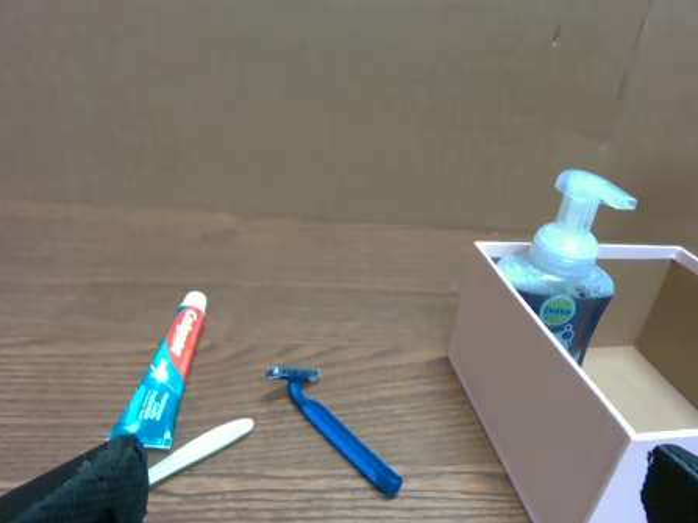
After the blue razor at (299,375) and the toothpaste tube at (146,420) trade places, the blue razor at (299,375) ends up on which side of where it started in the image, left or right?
left

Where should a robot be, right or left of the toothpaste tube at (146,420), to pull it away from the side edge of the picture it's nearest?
right

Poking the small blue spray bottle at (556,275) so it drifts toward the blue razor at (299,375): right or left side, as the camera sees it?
right

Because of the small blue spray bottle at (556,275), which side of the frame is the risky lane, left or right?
right

